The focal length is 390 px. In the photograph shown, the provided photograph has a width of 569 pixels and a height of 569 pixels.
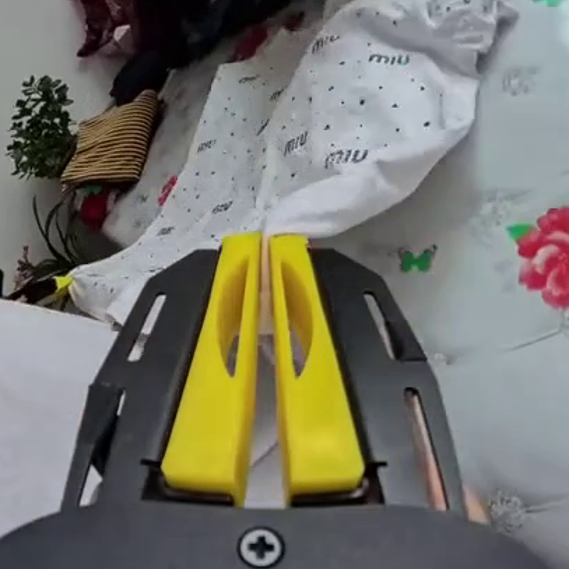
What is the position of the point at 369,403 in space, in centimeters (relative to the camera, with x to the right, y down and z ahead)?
(1.6, 2.3, 7.3)

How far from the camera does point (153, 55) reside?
102.2 cm

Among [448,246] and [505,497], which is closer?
[505,497]

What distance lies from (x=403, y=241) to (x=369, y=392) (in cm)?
25.7

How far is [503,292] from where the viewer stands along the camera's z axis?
241mm

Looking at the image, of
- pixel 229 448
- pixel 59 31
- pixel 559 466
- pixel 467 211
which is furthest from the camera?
pixel 59 31

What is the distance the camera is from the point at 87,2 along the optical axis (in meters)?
1.217

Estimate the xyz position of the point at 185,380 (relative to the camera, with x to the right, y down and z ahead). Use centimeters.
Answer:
(-2.0, 2.0, 7.7)

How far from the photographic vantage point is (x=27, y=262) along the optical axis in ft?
4.281

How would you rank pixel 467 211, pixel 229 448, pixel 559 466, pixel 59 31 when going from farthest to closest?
pixel 59 31, pixel 467 211, pixel 559 466, pixel 229 448

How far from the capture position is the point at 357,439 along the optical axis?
6.9 cm

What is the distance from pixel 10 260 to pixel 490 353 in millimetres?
1703

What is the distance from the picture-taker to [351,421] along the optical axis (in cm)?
7.0

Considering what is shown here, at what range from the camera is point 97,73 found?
4.548 feet

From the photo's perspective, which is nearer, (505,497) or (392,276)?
(505,497)

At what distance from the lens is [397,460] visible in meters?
0.064

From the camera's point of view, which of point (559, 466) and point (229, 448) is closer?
point (229, 448)

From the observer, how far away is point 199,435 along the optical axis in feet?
0.219

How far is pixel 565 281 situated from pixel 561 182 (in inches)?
2.84

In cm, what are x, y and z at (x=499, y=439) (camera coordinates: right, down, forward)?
(13.0, 9.4, 20.9)

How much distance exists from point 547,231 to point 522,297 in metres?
0.048

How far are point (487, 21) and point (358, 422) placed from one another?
37.3 cm

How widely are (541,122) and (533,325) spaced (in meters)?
0.157
